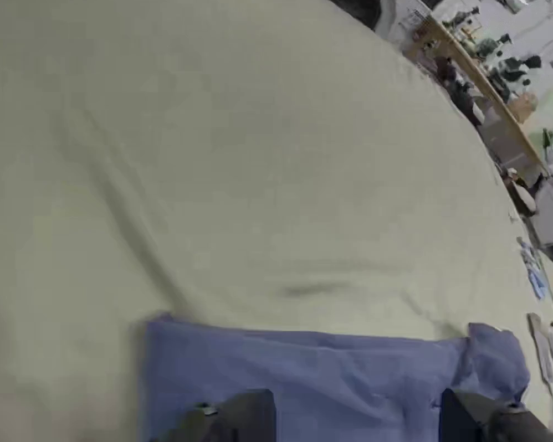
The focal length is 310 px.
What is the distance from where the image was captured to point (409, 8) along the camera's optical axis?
1.112 m

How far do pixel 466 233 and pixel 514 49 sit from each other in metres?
6.788

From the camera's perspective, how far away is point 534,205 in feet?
10.357

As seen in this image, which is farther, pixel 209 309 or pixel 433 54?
pixel 433 54

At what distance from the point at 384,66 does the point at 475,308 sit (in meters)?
0.599

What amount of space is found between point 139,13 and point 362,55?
50.2cm

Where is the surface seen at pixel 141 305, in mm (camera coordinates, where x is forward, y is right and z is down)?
(163, -76, 44)

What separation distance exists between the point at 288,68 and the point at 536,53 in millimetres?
7224

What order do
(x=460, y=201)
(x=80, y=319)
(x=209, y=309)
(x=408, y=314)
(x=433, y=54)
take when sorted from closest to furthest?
(x=80, y=319) < (x=209, y=309) < (x=408, y=314) < (x=460, y=201) < (x=433, y=54)

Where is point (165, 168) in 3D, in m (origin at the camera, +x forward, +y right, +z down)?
(0.217, -0.079, -0.038)

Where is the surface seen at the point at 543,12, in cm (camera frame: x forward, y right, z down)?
(381.6, 486.1, -447.2)

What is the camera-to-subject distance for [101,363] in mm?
134

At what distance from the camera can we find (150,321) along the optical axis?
0.520 ft

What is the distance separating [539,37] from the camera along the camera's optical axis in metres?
4.095

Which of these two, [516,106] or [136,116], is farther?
[516,106]

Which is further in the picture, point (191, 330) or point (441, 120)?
point (441, 120)

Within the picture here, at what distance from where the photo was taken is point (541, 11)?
3.860 meters

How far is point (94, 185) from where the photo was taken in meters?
0.180

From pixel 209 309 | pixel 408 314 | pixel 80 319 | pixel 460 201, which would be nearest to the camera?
pixel 80 319

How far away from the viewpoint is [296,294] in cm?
22.5

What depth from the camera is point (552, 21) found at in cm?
375.1

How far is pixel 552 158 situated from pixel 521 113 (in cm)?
181.4

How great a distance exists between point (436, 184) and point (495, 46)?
551.6 cm
